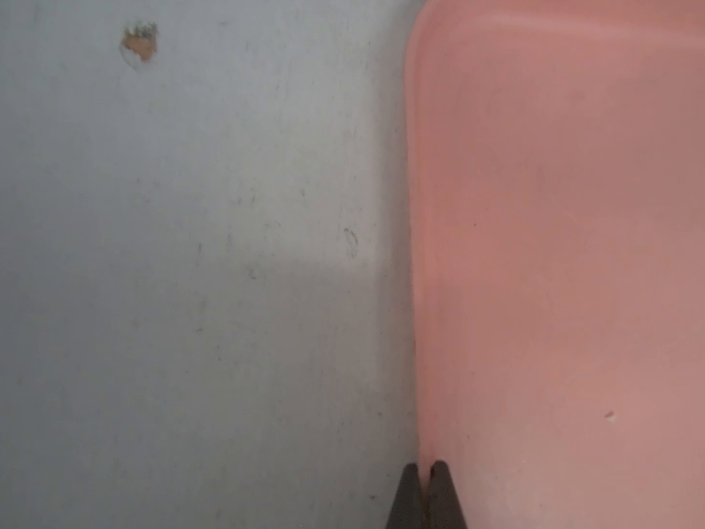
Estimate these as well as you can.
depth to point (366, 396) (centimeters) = 9.9
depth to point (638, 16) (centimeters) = 10.6
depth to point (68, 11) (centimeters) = 11.4
